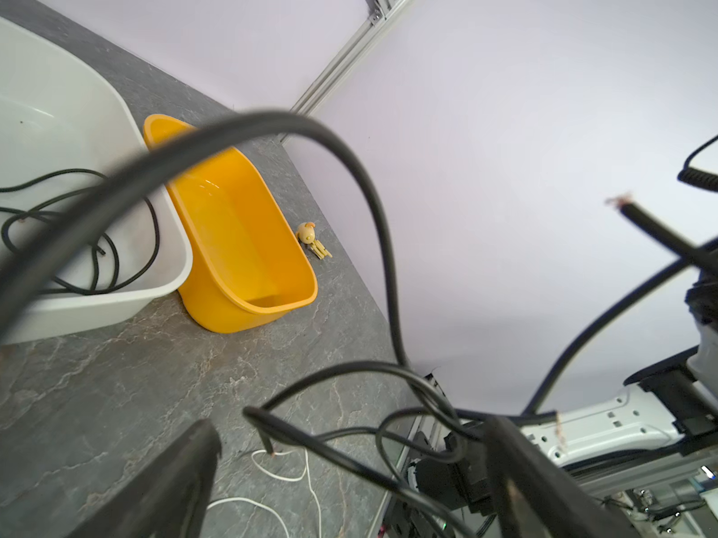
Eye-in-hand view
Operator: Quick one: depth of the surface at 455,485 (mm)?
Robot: It's 394 mm away.
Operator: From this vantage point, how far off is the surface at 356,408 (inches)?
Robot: The depth is 16.9 in.
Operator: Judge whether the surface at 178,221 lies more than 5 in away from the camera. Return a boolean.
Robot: true
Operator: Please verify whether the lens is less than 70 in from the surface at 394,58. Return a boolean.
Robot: true
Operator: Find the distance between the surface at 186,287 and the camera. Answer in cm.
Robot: The depth is 28.1 cm.
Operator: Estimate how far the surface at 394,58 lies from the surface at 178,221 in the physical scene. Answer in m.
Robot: It comes to 0.693 m.
